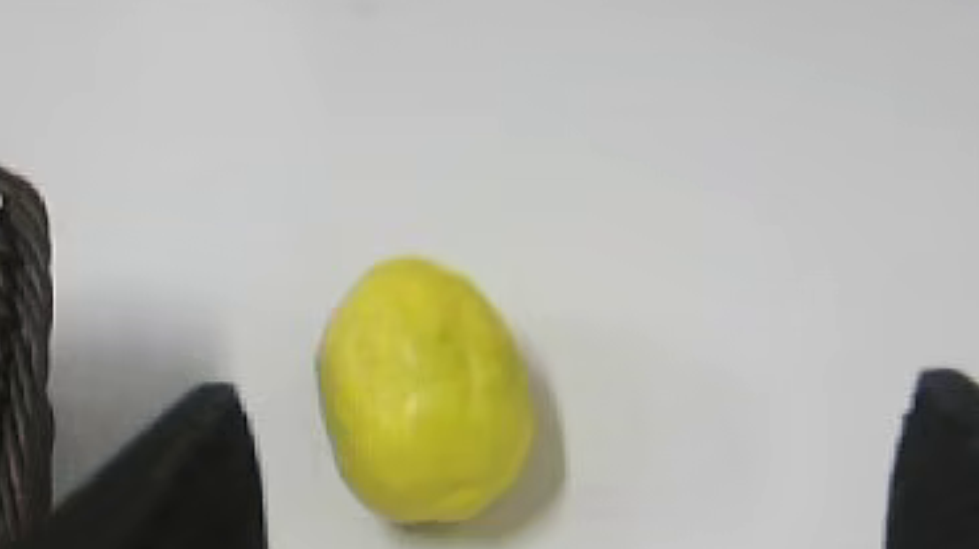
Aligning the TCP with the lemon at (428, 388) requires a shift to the left.
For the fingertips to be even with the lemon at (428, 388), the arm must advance 21 cm.
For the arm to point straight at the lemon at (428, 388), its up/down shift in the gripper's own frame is 12 cm down.
